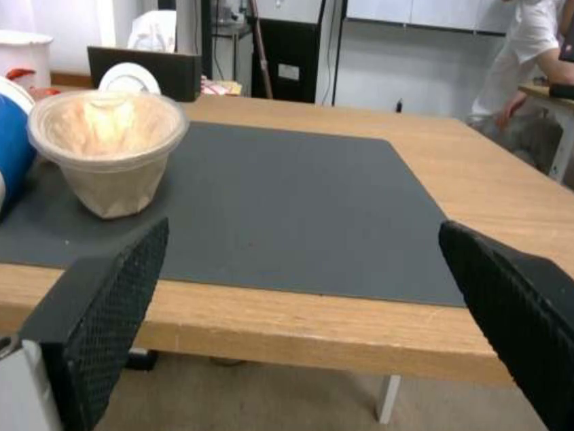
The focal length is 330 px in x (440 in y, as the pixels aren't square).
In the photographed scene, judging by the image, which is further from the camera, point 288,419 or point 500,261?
point 288,419

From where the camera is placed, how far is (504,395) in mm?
1174

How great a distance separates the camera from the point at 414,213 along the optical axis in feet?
1.195

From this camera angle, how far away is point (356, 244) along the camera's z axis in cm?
30.7

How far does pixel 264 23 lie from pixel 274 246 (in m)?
2.573

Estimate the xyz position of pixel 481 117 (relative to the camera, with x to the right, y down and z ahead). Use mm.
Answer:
(1054, -399, 1814)

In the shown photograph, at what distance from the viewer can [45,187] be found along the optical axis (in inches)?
13.56

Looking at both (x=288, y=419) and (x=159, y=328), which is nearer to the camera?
(x=159, y=328)

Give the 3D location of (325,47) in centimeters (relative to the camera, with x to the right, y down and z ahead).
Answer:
(31.1, -103.9, 272.1)

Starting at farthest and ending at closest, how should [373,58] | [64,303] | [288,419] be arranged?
[373,58]
[288,419]
[64,303]

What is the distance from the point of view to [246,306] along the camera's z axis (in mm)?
233

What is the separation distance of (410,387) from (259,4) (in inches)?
90.66

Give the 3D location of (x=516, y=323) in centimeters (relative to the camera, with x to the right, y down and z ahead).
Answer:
(5.9, 2.1, 8.7)

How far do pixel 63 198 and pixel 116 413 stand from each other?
850 mm

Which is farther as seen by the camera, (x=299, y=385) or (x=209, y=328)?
(x=299, y=385)

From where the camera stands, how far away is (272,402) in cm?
106.8

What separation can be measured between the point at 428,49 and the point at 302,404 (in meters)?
2.529

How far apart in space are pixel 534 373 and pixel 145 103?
42.5 centimetres

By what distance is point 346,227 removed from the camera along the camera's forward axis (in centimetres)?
33.1

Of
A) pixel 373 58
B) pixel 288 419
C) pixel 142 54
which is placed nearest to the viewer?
pixel 142 54

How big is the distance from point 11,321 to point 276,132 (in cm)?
43.2

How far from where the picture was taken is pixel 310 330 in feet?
0.724

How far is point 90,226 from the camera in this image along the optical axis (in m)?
0.299
